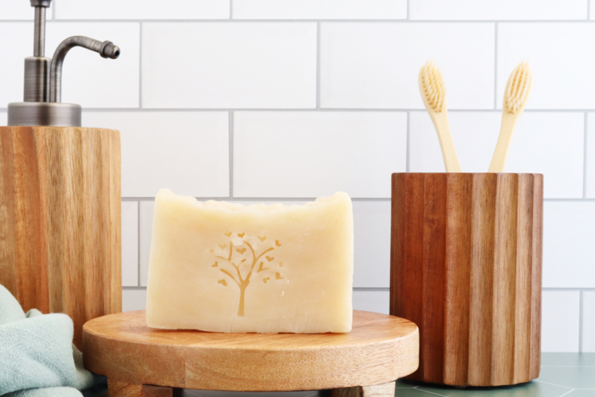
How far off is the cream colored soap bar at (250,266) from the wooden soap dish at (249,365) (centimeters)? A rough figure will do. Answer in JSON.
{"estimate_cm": 5}
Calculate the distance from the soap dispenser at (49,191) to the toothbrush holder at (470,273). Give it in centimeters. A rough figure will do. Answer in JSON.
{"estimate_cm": 20}
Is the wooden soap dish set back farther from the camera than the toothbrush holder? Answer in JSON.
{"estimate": false}
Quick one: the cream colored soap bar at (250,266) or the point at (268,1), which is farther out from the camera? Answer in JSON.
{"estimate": "point at (268,1)"}
